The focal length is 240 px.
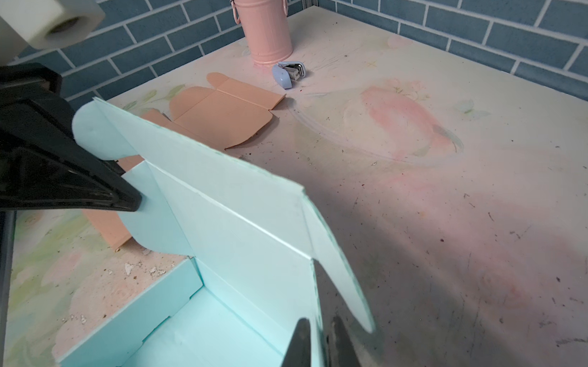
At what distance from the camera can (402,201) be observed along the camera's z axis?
267 millimetres

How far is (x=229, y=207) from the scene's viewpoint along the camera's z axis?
0.128 m

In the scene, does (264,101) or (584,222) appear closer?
(584,222)

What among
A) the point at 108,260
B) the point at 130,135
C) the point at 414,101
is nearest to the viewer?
the point at 130,135

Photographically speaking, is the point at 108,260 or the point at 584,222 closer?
the point at 584,222

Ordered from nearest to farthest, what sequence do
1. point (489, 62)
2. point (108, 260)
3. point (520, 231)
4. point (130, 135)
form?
1. point (130, 135)
2. point (520, 231)
3. point (108, 260)
4. point (489, 62)

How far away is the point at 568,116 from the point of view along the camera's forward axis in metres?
0.293

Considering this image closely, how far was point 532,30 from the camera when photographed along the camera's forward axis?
34.3 cm

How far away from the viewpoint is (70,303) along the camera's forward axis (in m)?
0.278

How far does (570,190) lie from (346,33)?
482 millimetres

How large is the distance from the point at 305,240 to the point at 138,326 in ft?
0.682

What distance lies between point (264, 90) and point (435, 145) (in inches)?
11.98

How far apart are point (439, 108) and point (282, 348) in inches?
14.14

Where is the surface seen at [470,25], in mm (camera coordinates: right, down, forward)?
(315, -265, 412)

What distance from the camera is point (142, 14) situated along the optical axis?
1.833ft

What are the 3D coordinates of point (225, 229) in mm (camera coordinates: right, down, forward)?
(-40, 27, 150)

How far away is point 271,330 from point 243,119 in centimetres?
31.0

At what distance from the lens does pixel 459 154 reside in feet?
0.954

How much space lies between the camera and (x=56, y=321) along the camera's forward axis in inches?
10.58

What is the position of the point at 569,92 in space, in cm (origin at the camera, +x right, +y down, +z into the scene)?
(42.5, -13.2, 33.8)

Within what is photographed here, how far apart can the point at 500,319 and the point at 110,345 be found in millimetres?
324

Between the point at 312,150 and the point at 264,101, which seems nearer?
the point at 312,150

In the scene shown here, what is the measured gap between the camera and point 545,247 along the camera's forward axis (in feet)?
0.681
